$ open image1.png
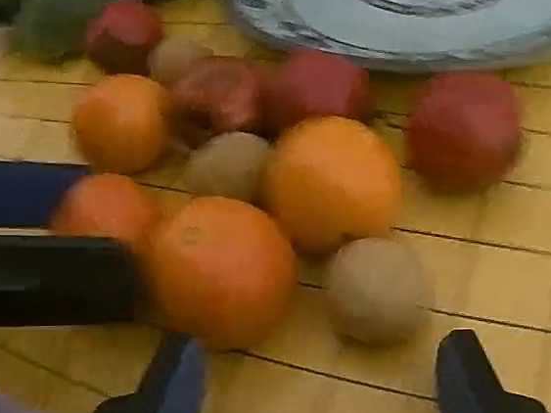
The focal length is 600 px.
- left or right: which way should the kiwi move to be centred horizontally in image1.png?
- Left.
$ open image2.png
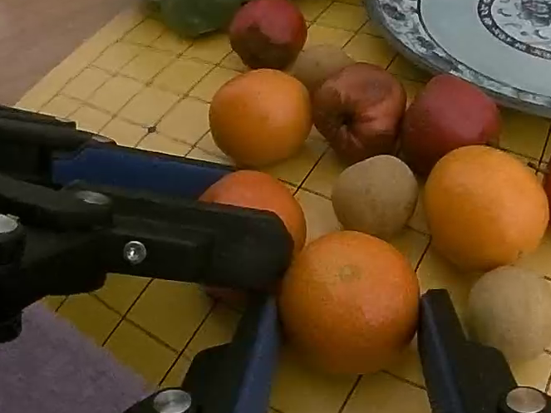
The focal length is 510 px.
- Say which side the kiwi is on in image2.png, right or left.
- Right.
